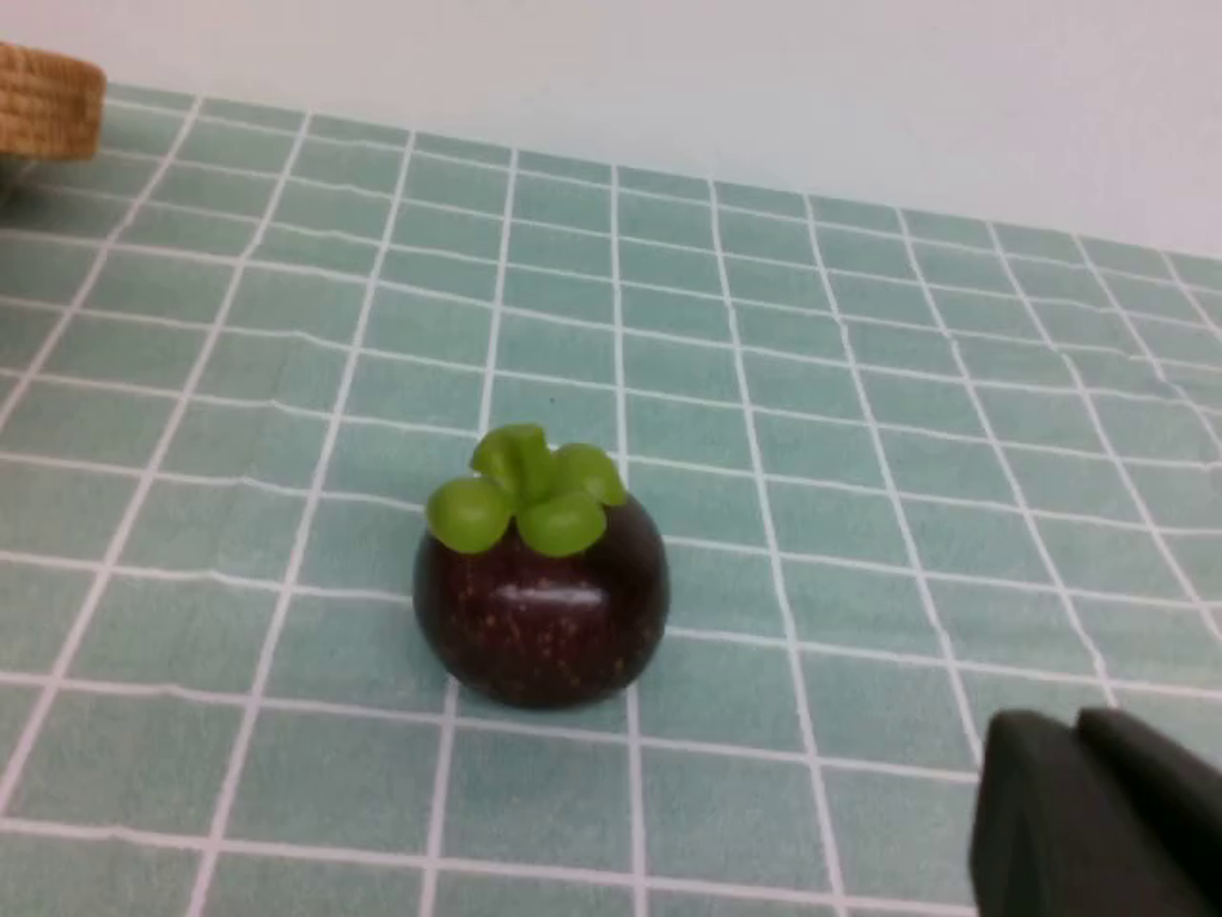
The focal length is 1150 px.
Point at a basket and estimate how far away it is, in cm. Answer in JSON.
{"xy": [52, 94], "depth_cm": 35.9}
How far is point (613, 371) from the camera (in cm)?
43.0
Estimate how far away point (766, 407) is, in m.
0.433
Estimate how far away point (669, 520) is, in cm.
37.2
